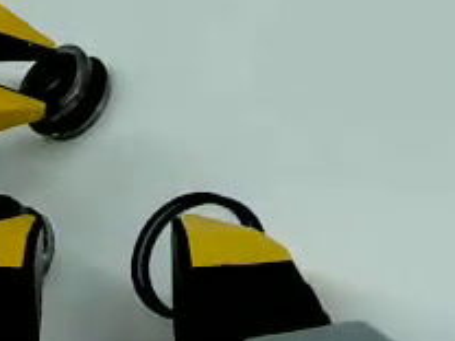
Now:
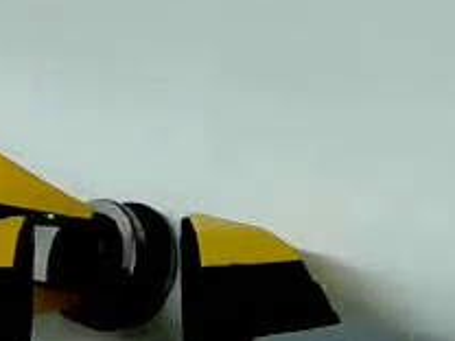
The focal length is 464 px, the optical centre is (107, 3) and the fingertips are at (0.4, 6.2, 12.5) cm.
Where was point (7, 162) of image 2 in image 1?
[4, 9]
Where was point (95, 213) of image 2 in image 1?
[61, 51]
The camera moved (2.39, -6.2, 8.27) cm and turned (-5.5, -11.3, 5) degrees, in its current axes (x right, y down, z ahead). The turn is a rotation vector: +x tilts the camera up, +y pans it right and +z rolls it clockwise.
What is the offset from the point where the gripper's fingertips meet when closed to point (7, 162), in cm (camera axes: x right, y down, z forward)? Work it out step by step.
In image 1: (4, 9)
Lens distortion: large, but it has little effect on this depth
With the camera's turn undone = (4, 9) rotated by (5.5, 11.3, -5) degrees = (96, -30)
Disparity in y = -30 − 162 = -192 px
Pixels from centre = -30 − 3 = -33 px
Depth = (focal length × move down − pixels from centre × move ahead) ÷ disparity = (464 × (-6.2) − (-33) × 8.27) ÷ (-192) = (-2876.8 − (-272.91)) ÷ (-192) = -2603.89 ÷ (-192) = 13.6 cm
Right of the camera ≈ -3.1 cm
Down from the camera ≈ 4.9 cm
From the fingertips = (right, down, depth) − fingertips = (-3.1, 4.9, 13.6) − (0.4, 6.2, 12.5) = (-3.5, -1.3, 1.1) cm
Would closing now pinch that exact spot? maybe
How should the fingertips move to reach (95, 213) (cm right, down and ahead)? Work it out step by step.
In image 1: (61, 51)
Lens distortion: large, but it has little effect on this depth
With the camera's turn undone = (61, 51) rotated by (5.5, 11.3, -5) degrees = (155, 6)
Disparity in y = 6 − 213 = -207 px
Pixels from centre = 6 − 3 = 3 px
Depth = (focal length × move down − pixels from centre × move ahead) ÷ disparity = (464 × (-6.2) − 3 × 8.27) ÷ (-207) = (-2876.8 − 24.81) ÷ (-207) = -2901.61 ÷ (-207) = 14.0 cm
Right of the camera ≈ -0.4 cm
Down from the camera ≈ 6.8 cm
From the fingertips = (right, down, depth) − fingertips = (-0.4, 6.8, 14.0) − (0.4, 6.2, 12.5) = (-0.8, 0.6, 1.5) cm
Would closing now pinch that exact spot? maybe
